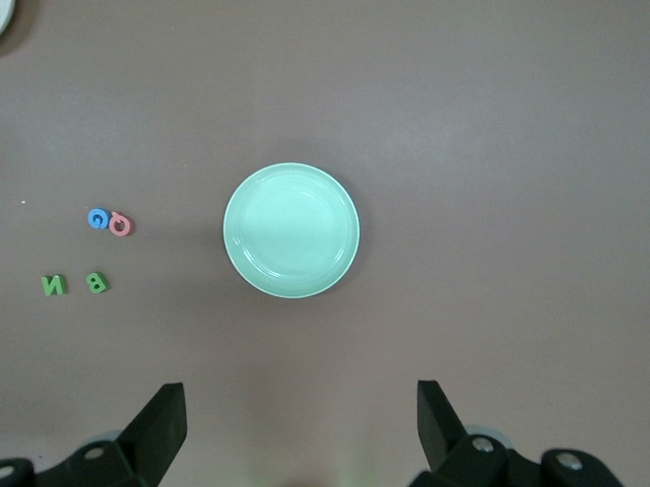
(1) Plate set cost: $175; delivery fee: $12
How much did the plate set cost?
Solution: $175
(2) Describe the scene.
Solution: A round mint green plate sits on a plain grayish-brown surface. To its left are four small colorful letter shapes, one blue, one pink and two green. Two black gripper fingers reach in from the bottom edge.
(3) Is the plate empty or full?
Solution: Empty
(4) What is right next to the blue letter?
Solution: A pink letter
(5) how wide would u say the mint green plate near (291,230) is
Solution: 0.198 meters.
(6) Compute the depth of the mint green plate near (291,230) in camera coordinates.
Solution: 0.592 meters.
